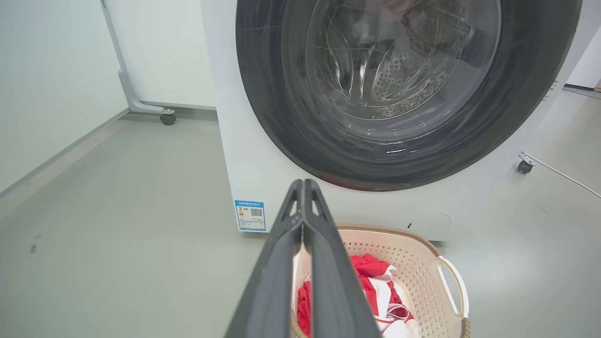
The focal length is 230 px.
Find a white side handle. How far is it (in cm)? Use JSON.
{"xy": [462, 313], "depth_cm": 38.2}
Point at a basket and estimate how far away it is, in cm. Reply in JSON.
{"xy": [395, 245], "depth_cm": 51.0}
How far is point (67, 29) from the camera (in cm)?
66.2
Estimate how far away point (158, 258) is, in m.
0.578
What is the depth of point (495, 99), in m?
0.383
